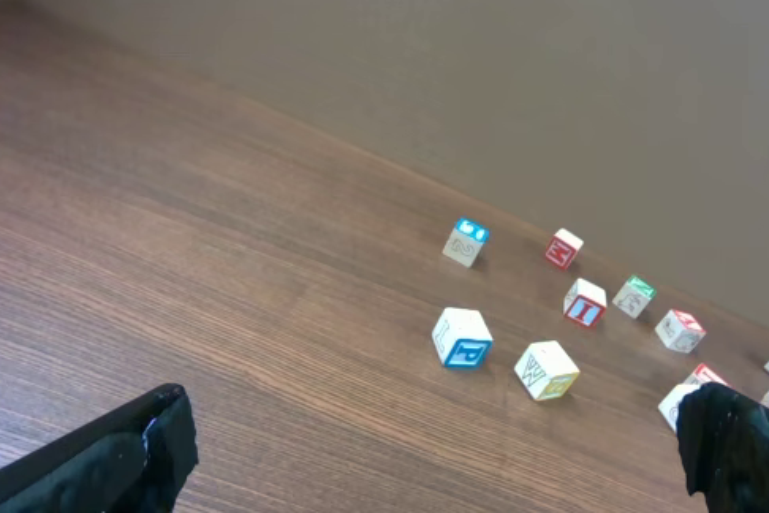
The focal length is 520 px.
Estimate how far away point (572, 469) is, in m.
0.335
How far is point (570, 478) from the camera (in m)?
0.328
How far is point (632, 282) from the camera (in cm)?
54.2
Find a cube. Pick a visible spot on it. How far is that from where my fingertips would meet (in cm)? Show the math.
Where the fingertips would meet: pixel (441, 411), depth ≈ 9.5 cm
Cube: pixel (545, 368), depth ≈ 36.7 cm
Forward = object depth − fingertip depth = 36.7 − 9.5 = 27.2 cm
Right of the fingertips ≈ 7.1 cm
Down from the fingertips ≈ 6.5 cm
Total distance = √(forward² + right² + down²) = √(27.2² + 7.1² + 6.5²) = 28.9 cm
